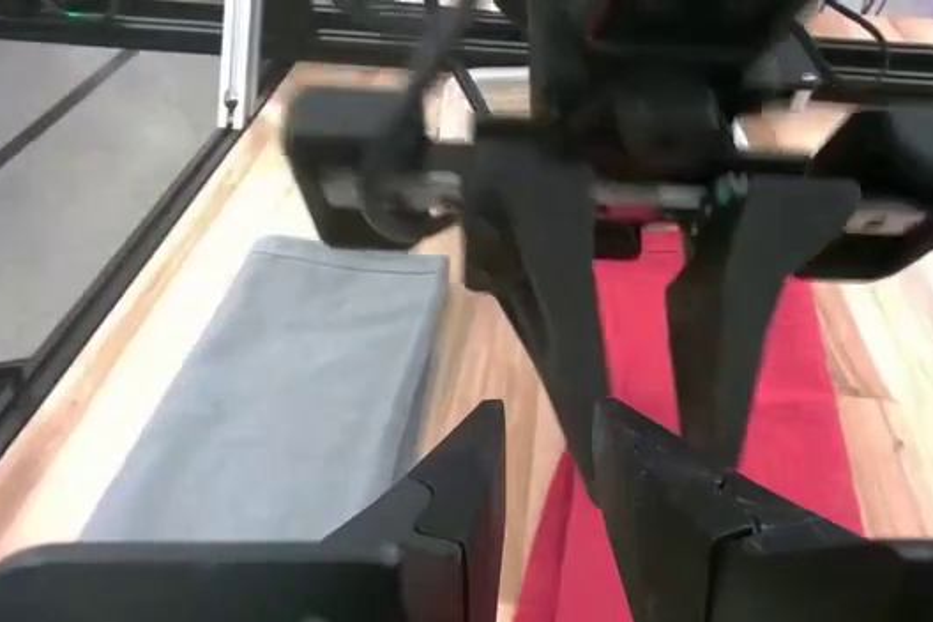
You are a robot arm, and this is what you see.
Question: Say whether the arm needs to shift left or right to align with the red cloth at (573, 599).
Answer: right

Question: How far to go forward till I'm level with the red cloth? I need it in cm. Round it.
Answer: 6 centimetres

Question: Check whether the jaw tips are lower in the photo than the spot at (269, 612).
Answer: no

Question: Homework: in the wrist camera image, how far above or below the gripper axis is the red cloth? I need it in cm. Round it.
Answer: down: 11 centimetres

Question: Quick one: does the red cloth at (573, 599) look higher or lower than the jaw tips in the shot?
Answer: lower

